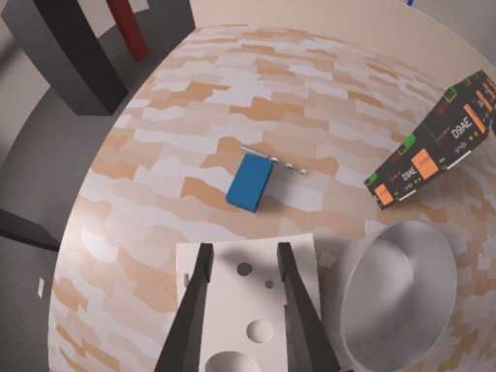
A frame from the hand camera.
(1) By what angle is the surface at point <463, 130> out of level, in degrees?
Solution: 90
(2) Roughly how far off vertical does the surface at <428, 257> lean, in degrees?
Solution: 5
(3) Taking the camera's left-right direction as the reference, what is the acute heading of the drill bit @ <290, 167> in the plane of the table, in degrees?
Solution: 27
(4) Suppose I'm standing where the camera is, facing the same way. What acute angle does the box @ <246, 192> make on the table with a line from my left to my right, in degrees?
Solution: 68
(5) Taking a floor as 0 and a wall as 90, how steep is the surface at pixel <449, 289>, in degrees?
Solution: 86
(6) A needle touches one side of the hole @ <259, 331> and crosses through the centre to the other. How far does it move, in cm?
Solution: 2.3
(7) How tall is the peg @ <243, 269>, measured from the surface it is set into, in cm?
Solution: 3.4
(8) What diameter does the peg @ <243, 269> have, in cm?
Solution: 1.0
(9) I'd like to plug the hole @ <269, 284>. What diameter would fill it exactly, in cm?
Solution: 0.8
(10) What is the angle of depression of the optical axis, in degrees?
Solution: 67
